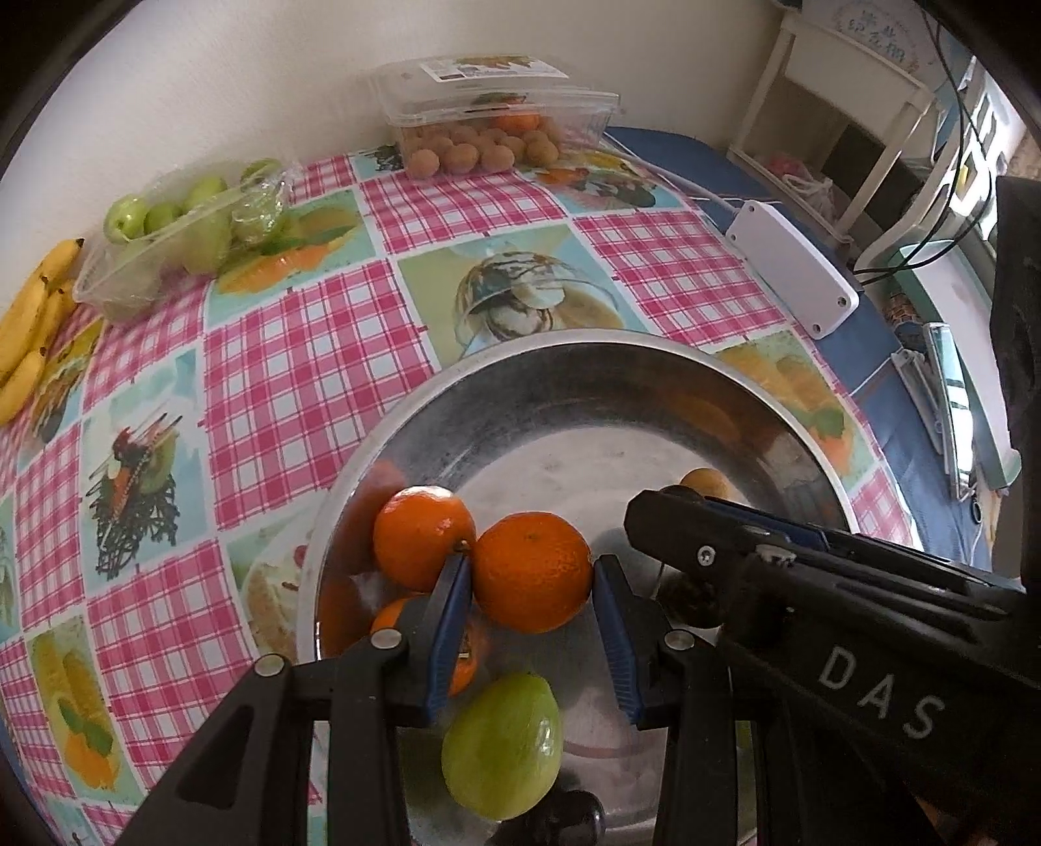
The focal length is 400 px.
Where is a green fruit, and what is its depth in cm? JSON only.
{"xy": [500, 750], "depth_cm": 9.8}
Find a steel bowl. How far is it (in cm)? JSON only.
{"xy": [572, 421], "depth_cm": 17.7}
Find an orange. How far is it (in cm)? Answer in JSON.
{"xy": [533, 568], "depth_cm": 11.3}
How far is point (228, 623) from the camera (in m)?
0.12
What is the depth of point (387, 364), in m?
0.18
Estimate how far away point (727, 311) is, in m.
0.23
